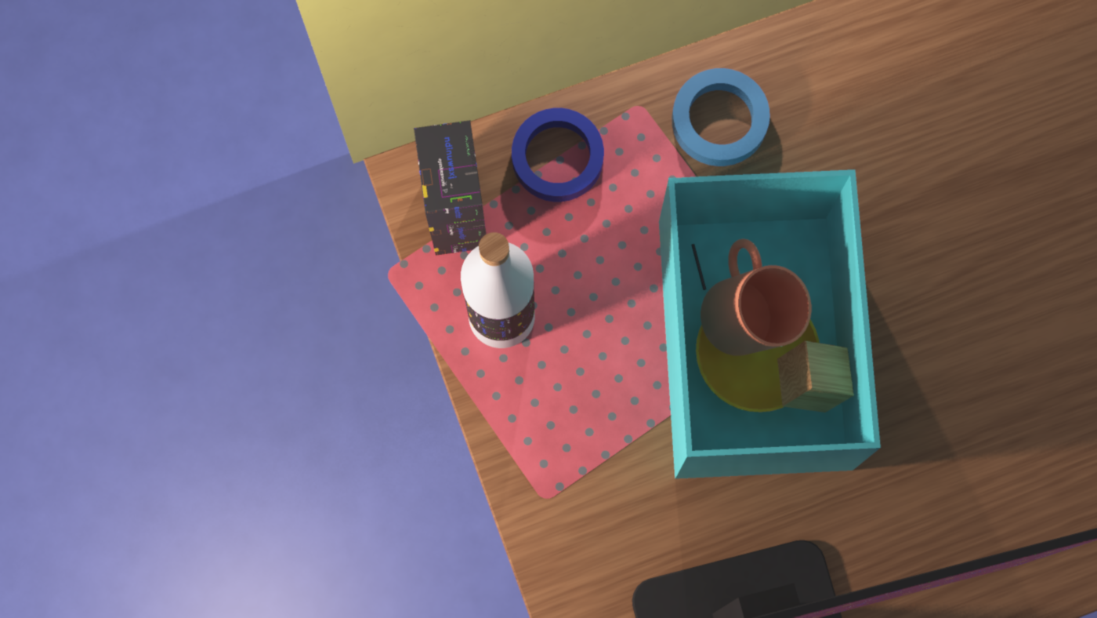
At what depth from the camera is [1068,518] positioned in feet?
6.408

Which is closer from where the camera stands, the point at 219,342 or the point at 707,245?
the point at 707,245

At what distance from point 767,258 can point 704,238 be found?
7.7cm

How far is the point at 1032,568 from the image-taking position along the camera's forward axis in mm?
1940

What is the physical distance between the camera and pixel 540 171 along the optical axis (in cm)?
204.4

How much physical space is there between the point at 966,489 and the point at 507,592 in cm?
99.8

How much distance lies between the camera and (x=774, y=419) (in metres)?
1.974

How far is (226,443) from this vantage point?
282.1cm

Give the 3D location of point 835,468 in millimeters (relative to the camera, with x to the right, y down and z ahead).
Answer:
(319, 177, 1941)

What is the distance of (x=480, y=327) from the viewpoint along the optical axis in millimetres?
1918

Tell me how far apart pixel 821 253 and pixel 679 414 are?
0.296 metres

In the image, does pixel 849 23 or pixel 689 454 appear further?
pixel 849 23

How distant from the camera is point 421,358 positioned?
285.2cm

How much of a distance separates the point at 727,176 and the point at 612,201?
208 mm

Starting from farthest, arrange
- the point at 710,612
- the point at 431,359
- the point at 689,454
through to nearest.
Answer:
the point at 431,359 > the point at 710,612 > the point at 689,454

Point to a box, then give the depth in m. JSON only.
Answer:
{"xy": [450, 186], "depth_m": 1.853}

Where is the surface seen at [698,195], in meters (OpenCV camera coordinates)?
(0.164, -0.124, 1.913)

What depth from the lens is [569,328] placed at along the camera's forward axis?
2.001 m
